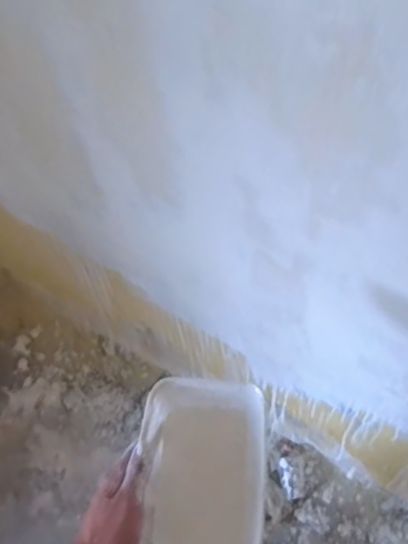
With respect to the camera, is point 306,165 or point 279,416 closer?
point 306,165

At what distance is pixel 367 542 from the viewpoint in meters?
1.329

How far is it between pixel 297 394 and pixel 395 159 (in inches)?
28.91

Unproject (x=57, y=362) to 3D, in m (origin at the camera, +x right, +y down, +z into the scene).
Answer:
(-0.380, 0.234, 1.585)

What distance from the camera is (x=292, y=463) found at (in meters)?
1.393

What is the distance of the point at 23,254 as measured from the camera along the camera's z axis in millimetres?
1566

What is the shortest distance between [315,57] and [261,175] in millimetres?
198

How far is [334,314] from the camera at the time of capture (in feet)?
2.789

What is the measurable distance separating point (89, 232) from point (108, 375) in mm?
535

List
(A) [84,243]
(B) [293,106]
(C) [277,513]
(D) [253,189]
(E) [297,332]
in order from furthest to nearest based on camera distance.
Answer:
(C) [277,513], (A) [84,243], (E) [297,332], (D) [253,189], (B) [293,106]

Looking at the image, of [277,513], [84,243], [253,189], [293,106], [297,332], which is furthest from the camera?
[277,513]

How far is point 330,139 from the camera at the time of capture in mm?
583

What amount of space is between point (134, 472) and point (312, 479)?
96.4cm

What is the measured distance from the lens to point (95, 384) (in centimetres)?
154.2

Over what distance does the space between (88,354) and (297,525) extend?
0.669 m

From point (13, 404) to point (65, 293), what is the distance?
0.306 m

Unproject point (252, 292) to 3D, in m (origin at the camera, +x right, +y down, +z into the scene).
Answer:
(0.078, 0.032, 0.936)

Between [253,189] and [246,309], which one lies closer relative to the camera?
[253,189]

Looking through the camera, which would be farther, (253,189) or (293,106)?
(253,189)

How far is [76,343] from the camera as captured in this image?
160.4cm

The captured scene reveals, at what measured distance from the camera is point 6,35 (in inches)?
42.46

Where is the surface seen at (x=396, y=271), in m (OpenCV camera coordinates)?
(0.230, -0.001, 0.688)

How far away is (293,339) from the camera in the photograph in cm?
98.8
